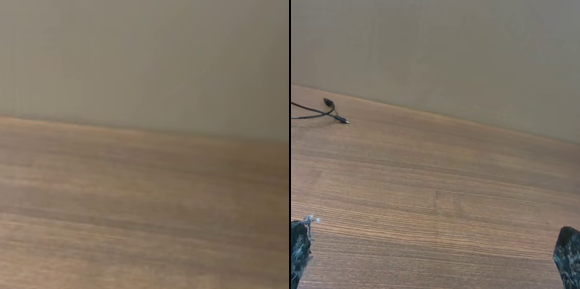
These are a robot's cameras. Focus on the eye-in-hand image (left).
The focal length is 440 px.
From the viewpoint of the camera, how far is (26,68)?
608 mm

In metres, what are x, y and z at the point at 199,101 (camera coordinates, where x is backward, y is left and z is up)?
(-0.622, -0.076, 0.060)

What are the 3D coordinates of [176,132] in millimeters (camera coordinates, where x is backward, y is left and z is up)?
(-639, -45, 17)

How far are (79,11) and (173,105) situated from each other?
18.1 centimetres

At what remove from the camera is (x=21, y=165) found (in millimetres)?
514

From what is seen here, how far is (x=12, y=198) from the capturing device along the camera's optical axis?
452 millimetres

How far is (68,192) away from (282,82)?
1.074ft

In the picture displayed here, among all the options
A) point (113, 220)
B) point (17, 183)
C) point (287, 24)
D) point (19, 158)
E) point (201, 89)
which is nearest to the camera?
point (113, 220)

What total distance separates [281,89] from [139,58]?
0.197 meters

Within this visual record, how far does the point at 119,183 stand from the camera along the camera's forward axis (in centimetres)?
50.0

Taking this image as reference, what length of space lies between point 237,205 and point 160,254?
126 millimetres

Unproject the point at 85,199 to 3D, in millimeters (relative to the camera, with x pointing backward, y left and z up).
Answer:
(-465, 63, -58)

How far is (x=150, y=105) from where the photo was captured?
62.6 centimetres

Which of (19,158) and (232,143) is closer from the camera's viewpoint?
(19,158)

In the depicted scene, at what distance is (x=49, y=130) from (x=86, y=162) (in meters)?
0.101

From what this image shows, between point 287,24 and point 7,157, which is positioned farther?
point 287,24

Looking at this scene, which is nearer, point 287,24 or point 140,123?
point 287,24

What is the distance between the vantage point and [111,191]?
0.484m

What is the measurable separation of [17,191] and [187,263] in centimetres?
19.6

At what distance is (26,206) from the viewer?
44.2 centimetres

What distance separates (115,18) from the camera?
1.886 feet

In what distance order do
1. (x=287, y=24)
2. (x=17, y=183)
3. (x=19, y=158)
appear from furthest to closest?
(x=287, y=24) > (x=19, y=158) > (x=17, y=183)

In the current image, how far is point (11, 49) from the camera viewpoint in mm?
597
